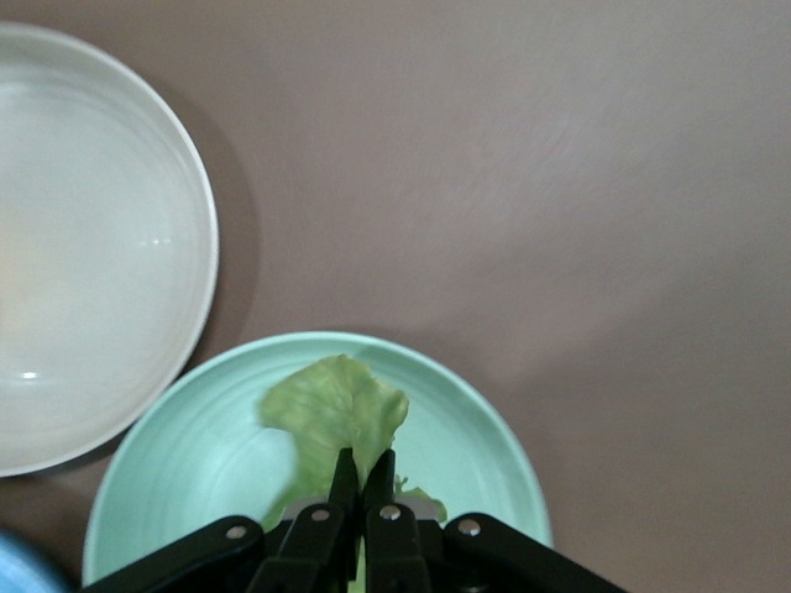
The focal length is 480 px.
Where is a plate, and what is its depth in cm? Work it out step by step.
Pixel: (108, 219)
Edge pixels: (109, 56), (109, 439)
Size in pixels = 439 - 56 = 383 px
True size ≈ 16.9 cm
Depth = focal length × true size / size in pixels = 480 × 16.9 / 383 = 21.2 cm
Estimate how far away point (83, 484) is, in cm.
23.1
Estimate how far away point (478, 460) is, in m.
0.22
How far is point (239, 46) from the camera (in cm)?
23.8
